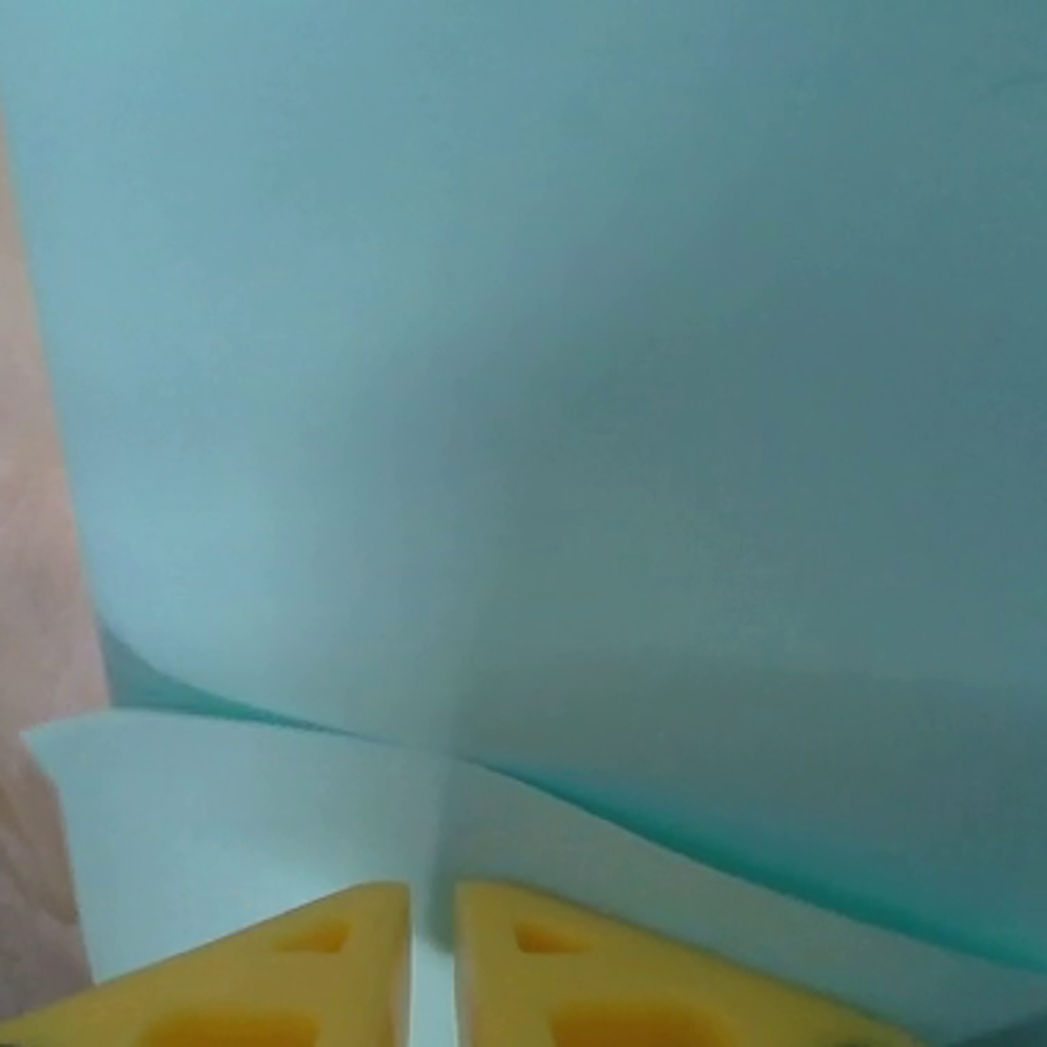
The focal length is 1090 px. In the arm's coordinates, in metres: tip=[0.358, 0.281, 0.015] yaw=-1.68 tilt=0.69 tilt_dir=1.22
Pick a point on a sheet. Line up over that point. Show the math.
Sheet: pixel (652, 317)
Spot straight below the gripper: (470, 906)
Error right in the image ≈ 0.016 m
Error up in the image ≈ 0.053 m
Image right, in the arm's axes = (cos(yaw), sin(yaw)) = (cos(-1.68), sin(-1.68)) = (-0.109, -0.994)
Image up, in the arm's axes = (-sin(yaw), cos(yaw)) = (0.994, -0.109)
Move = error right × image right + error up × image up = 0.016 × (-0.109, -0.994) + 0.053 × (0.994, -0.109) = (0.051, -0.022) m
Goal = tip + move = (0.358, 0.281) + (0.051, -0.022) = (0.409, 0.259) m
Distance to move = √(0.051² + (-0.022)²) = 0.056 m
Lined up already (within 0.02 m)? 0.056 ≥ 0.02, so no
